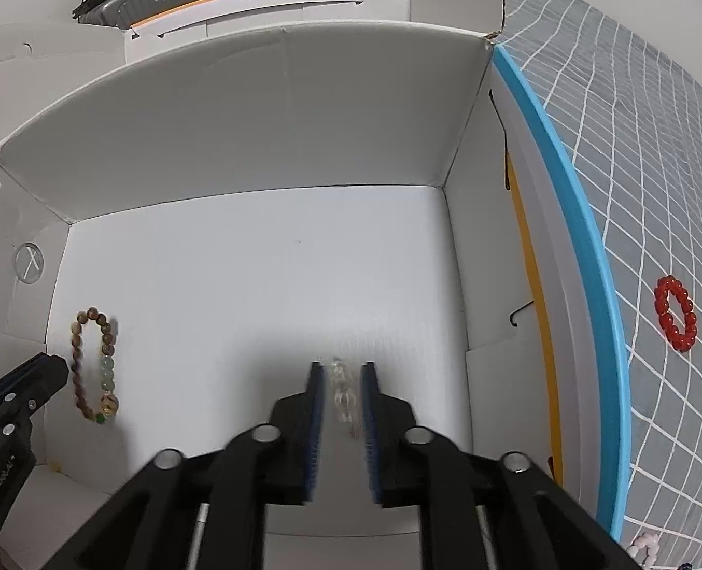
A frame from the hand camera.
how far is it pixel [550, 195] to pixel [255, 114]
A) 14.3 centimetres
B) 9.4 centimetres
A) 14.3 centimetres
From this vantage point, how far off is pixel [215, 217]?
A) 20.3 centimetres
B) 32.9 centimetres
A) 20.3 centimetres
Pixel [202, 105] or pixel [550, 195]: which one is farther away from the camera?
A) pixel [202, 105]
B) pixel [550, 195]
A) pixel [202, 105]
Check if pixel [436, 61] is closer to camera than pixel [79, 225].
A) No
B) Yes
B) Yes
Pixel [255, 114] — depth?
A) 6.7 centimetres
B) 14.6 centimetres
B) 14.6 centimetres
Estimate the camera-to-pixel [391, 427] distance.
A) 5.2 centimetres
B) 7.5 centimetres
B) 7.5 centimetres
